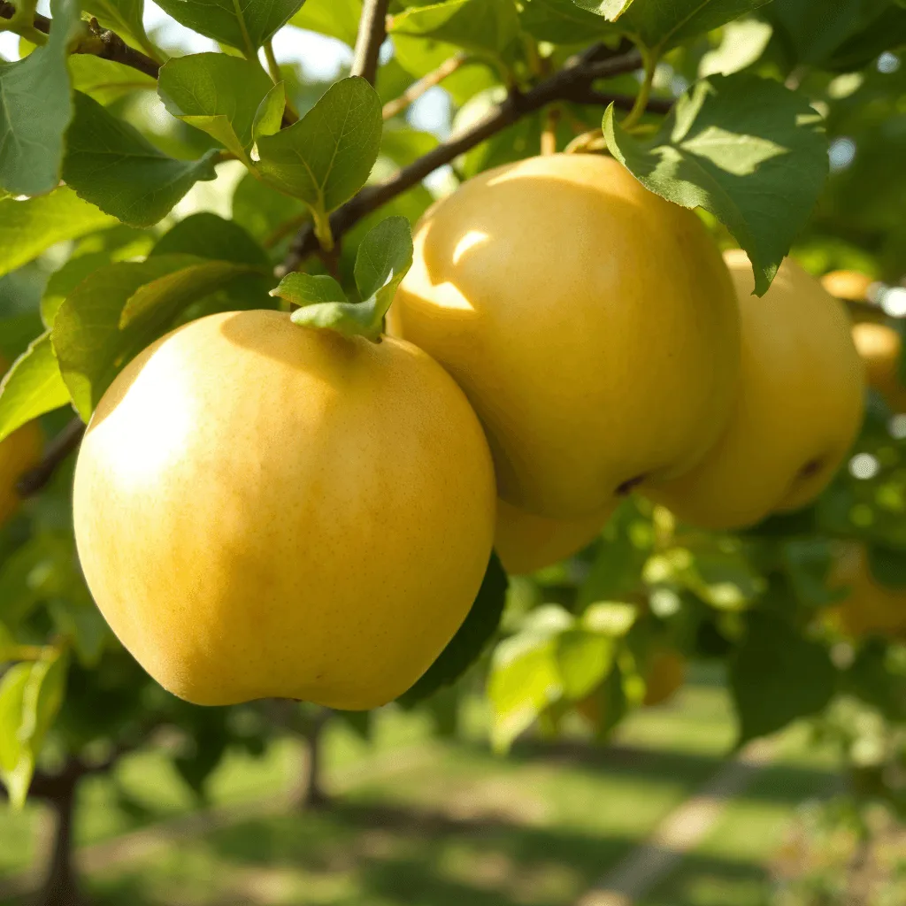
the brown twig @ (471, 138)-the green leaf @ (734, 162) closer to camera: green leaf
Distance (the brown twig @ (471, 138), the green leaf @ (734, 162)) (cm): 6.7
